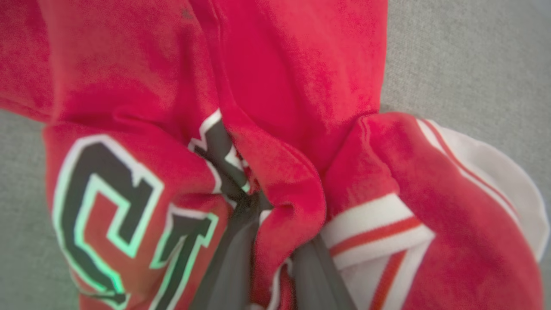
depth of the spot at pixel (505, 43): 0.130 metres
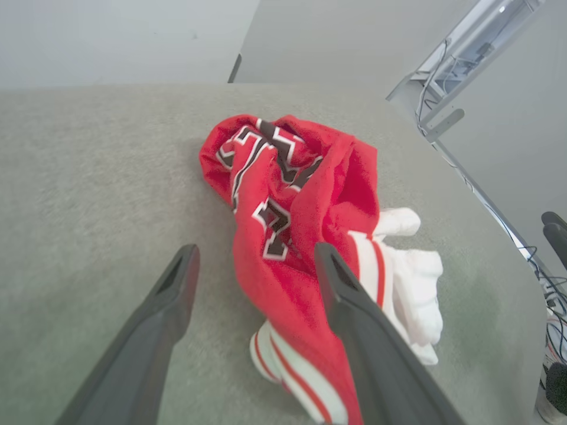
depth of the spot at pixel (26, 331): 0.130 metres
